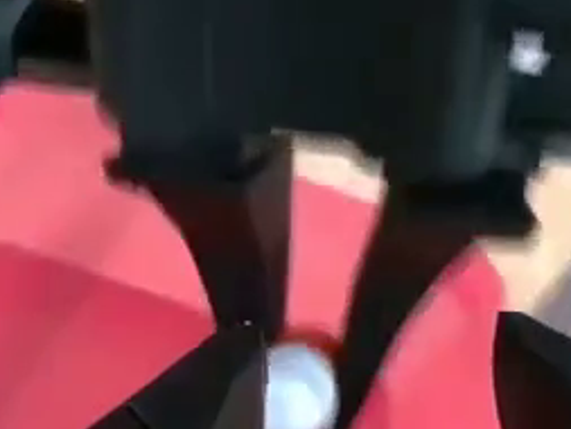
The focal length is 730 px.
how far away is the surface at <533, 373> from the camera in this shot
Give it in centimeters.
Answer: 8.9cm
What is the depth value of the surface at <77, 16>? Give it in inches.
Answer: 5.7in
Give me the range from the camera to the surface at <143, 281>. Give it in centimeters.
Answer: 26.7cm
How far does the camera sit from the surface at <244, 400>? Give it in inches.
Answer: 3.3in
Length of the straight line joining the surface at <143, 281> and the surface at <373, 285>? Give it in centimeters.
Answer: 14.0cm
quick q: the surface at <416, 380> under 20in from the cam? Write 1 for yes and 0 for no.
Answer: 1
